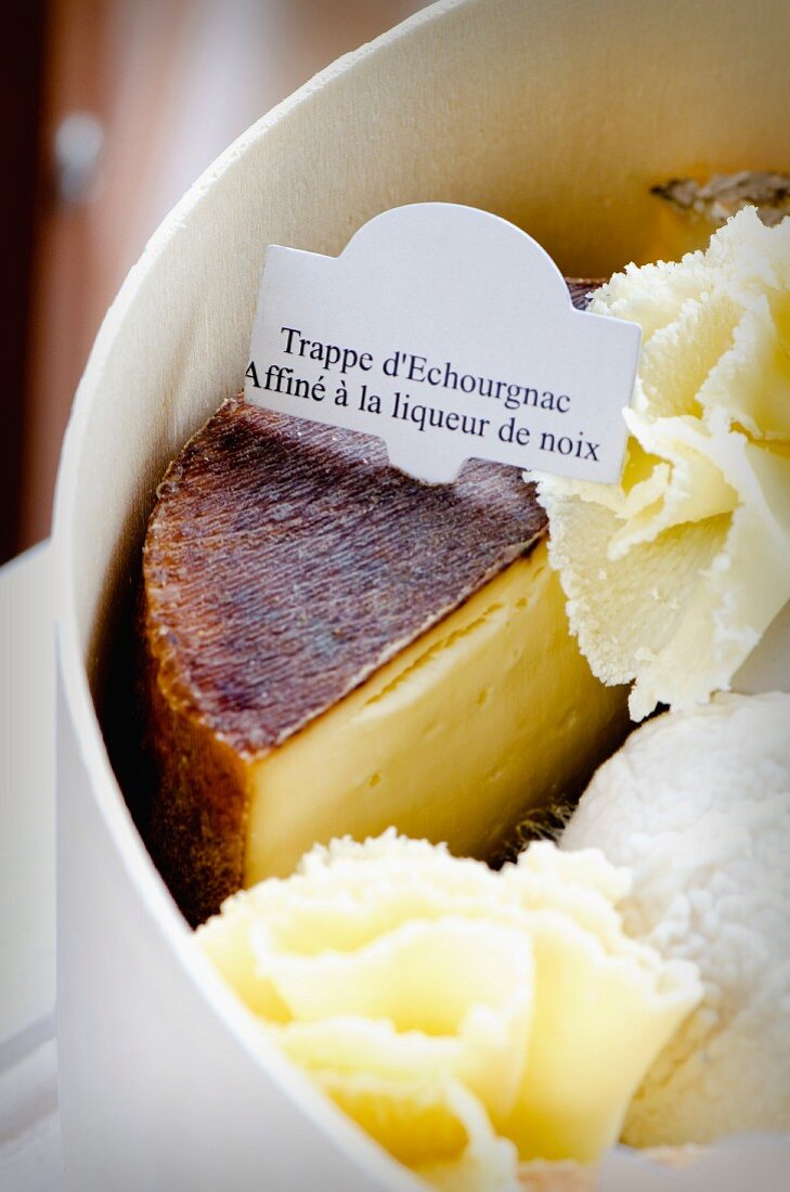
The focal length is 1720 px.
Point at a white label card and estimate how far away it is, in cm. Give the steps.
Location: (445, 346)
Opposite edges: (260, 299), (629, 396)
Apparent size = √((629 - 260)² + (396 - 299)²) = 382 px
Physical size ≈ 5.2 cm
Depth = focal length × physical size / apparent size = 1720 × 5.2 / 382 = 23.4 cm
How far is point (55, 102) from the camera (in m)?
0.297
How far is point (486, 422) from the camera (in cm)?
23.7
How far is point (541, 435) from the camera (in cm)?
23.4
